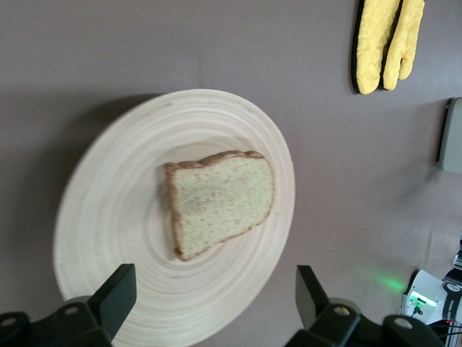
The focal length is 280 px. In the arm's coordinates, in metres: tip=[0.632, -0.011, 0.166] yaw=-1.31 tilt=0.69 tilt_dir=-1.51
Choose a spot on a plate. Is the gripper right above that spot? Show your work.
Plate: pixel (108, 238)
Going straight down, the gripper lands at: (126, 214)
Gap right in the image ≈ -0.021 m
Gap up in the image ≈ -0.019 m
Image right, in the arm's axes = (cos(yaw), sin(yaw)) = (cos(-1.31), sin(-1.31)) = (0.258, -0.966)
Image up, in the arm's axes = (-sin(yaw), cos(yaw)) = (0.966, 0.258)
Move = gap right × image right + gap up × image up = -0.021 × (0.258, -0.966) + (-0.019) × (0.966, 0.258) = (-0.024, 0.015) m
New position = tip + move = (0.632, -0.011) + (-0.024, 0.015) = (0.608, 0.004) m
Distance to move = √((-0.024)² + 0.015²) = 0.028 m
Lined up (within 0.02 m)? 0.028 ≥ 0.02, so no
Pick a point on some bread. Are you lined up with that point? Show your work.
Bread: pixel (220, 202)
Going straight down, the gripper lands at: (126, 214)
Gap right in the image ≈ 0.107 m
Gap up in the image ≈ -0.006 m, ignoring height (the point only appears above the landing spot because of the viewpoint)
Image right, in the arm's axes = (cos(yaw), sin(yaw)) = (cos(-1.31), sin(-1.31)) = (0.258, -0.966)
Image up, in the arm's axes = (-sin(yaw), cos(yaw)) = (0.966, 0.258)
Move = gap right × image right + gap up × image up = 0.107 × (0.258, -0.966) + (-0.006) × (0.966, 0.258) = (0.022, -0.105) m
New position = tip + move = (0.632, -0.011) + (0.022, -0.105) = (0.654, -0.116) m
Distance to move = √(0.022² + (-0.105)²) = 0.107 m
Lined up (within 0.02 m)? 0.107 ≥ 0.02, so no
